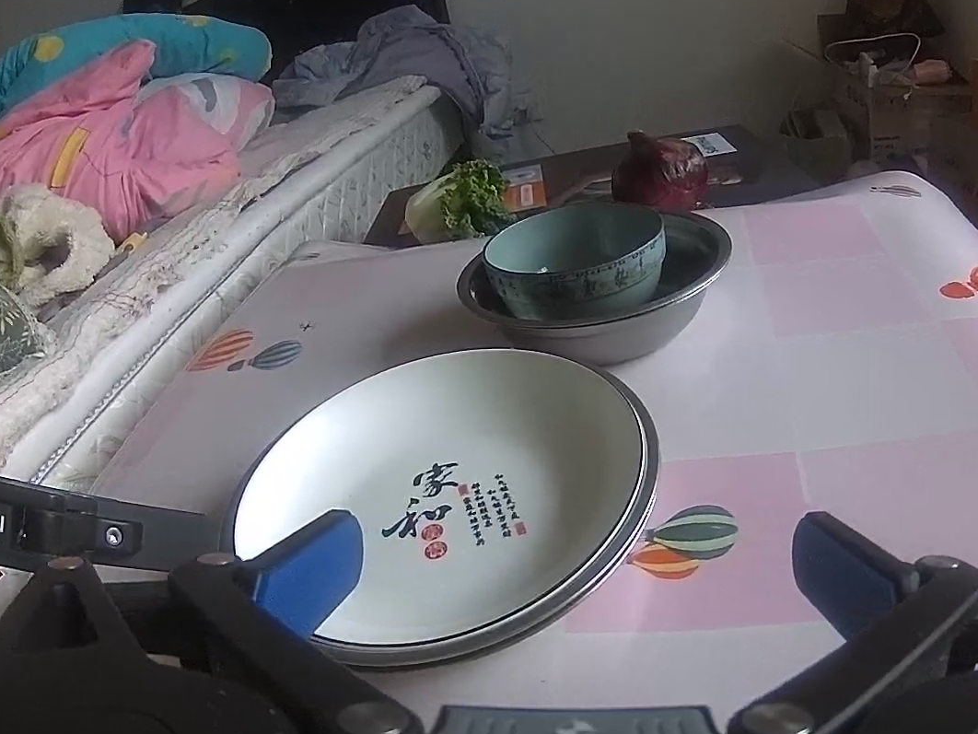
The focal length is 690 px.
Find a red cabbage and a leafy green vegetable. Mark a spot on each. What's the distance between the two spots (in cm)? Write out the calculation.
Red cabbage: at (663, 169), depth ≈ 67.6 cm
Leafy green vegetable: at (465, 197), depth ≈ 70.6 cm
Offset in the image plane ≈ 20.5 cm
Depth offset = 70.6 - 67.6 = 3.0 cm
Total distance = √(offset in the image plane² + depth offset²) = √(20.5² + 3.0²) = 20.7 cm
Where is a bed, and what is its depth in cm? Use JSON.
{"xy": [133, 202], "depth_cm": 78.9}
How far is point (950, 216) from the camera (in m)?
0.538
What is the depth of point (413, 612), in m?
0.257
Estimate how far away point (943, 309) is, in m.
0.393
